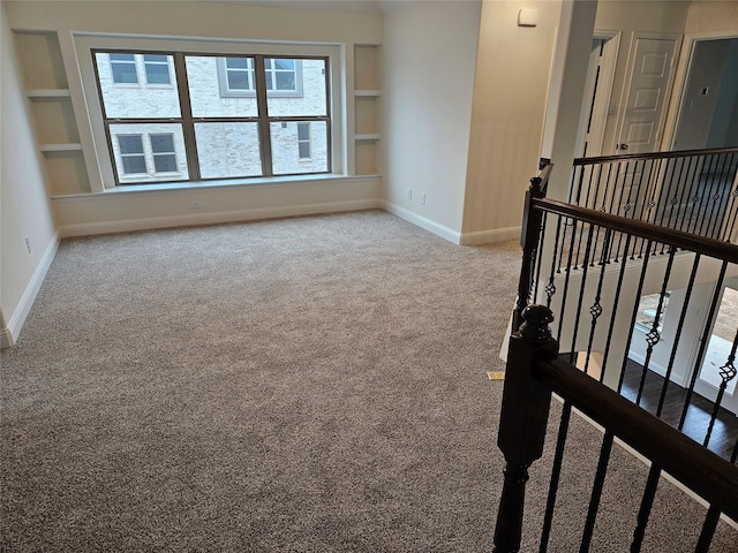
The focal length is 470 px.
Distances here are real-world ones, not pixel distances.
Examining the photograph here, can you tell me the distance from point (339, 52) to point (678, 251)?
4176 millimetres

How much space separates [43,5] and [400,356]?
4.55 meters

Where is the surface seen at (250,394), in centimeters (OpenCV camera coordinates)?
(-61, 61, 245)

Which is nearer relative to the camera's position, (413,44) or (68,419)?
(68,419)

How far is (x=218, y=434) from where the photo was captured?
84.8 inches

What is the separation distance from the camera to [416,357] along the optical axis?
2.78m

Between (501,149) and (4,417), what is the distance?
433cm

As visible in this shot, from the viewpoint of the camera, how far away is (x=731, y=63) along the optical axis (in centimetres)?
754

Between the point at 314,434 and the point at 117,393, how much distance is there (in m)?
1.10

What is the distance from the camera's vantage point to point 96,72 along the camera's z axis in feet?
15.8

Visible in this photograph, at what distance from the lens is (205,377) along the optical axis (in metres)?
2.60

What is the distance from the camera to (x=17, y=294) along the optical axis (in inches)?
126

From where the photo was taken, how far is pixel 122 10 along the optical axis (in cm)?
453

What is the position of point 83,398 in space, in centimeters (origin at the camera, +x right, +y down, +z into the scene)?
(-146, 62, 241)

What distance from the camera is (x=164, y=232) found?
206 inches

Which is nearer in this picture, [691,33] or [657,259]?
[657,259]

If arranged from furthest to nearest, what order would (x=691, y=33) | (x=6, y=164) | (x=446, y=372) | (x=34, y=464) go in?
(x=691, y=33)
(x=6, y=164)
(x=446, y=372)
(x=34, y=464)

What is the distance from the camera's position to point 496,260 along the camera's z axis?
4.39m

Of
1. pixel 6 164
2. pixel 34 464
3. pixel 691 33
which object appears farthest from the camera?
pixel 691 33

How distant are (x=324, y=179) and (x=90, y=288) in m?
3.03

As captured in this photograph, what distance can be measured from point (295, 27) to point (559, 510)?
5197mm

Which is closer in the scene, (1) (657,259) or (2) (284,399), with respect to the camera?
(2) (284,399)

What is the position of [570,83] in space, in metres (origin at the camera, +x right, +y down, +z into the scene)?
(1.31, -1.26, 3.07)
